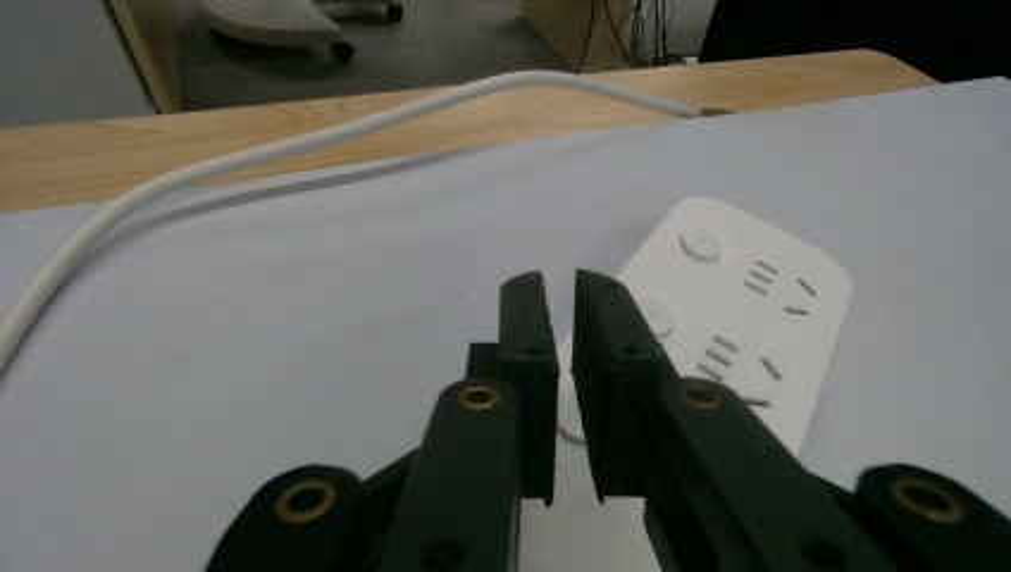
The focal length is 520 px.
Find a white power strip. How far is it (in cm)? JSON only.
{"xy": [737, 289], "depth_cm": 16.9}
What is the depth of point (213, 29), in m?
1.605
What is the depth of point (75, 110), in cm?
109.1
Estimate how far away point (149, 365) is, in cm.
16.1
